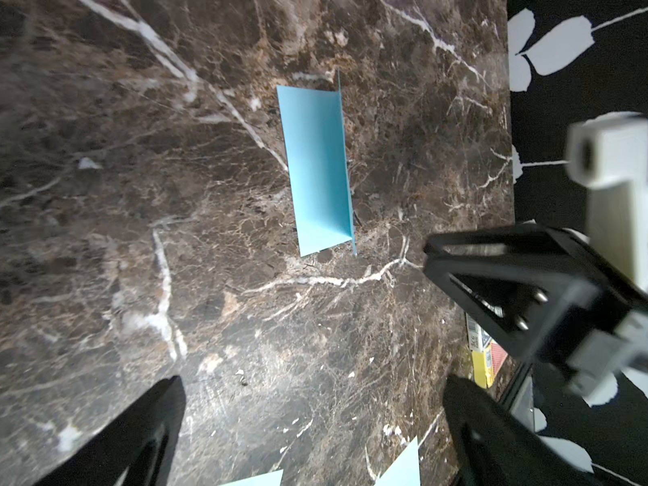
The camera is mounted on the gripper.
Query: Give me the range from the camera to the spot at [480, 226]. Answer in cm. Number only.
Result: 44.9
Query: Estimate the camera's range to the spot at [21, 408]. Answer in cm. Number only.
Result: 11.5
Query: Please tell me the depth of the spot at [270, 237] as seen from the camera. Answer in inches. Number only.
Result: 7.6
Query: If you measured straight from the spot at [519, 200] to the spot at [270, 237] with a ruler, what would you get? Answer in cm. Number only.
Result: 65.1
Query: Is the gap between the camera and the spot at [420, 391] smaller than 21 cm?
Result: Nope.
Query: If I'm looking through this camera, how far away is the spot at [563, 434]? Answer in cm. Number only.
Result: 67.7
